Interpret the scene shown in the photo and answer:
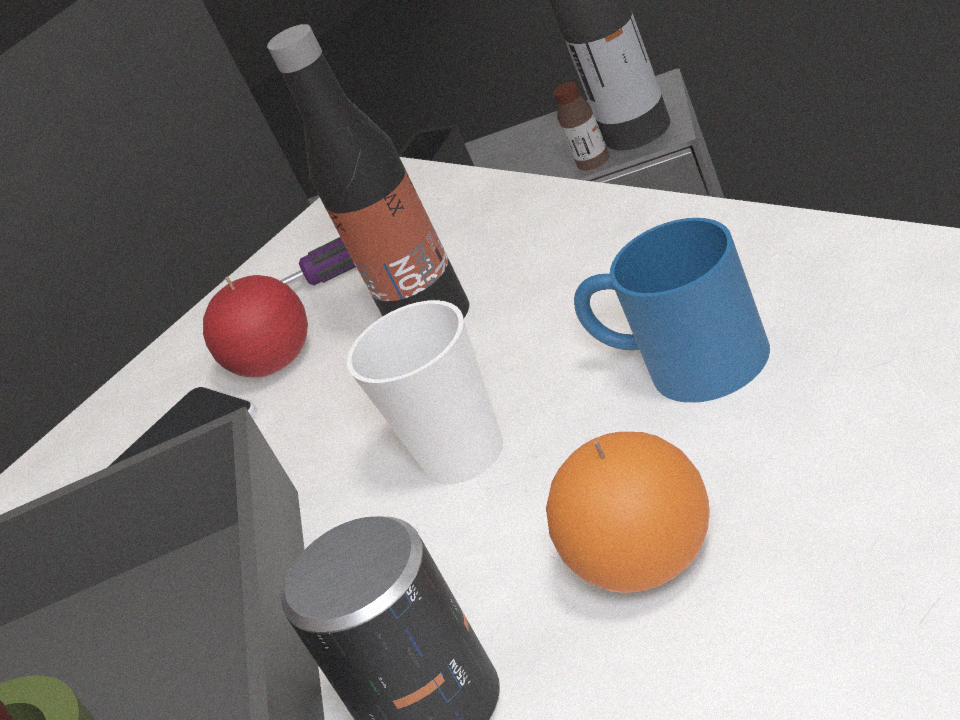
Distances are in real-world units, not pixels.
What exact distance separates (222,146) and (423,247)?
0.46 metres

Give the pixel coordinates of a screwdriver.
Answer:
(323, 264)

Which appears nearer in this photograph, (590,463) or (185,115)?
(590,463)

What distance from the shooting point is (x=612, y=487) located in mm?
754

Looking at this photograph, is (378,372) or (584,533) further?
(378,372)

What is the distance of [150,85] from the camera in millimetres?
1358

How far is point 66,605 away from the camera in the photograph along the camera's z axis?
0.98 metres

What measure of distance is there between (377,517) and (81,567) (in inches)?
12.24

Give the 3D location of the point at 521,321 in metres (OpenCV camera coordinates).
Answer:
(0.028, -0.026, 1.039)

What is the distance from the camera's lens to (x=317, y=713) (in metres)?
0.81

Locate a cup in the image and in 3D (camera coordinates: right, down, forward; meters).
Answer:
(432, 394), at (-0.027, 0.020, 0.878)

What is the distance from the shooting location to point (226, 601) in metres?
0.92

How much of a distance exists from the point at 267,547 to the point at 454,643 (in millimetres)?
159

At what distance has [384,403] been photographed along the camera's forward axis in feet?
2.91

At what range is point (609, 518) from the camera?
0.75 m

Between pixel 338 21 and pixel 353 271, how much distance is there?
2.80 m

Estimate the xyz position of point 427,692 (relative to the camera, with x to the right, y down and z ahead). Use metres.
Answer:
(-0.025, 0.159, 0.730)

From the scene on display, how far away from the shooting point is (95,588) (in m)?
0.98

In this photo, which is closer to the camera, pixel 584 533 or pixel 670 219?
pixel 584 533
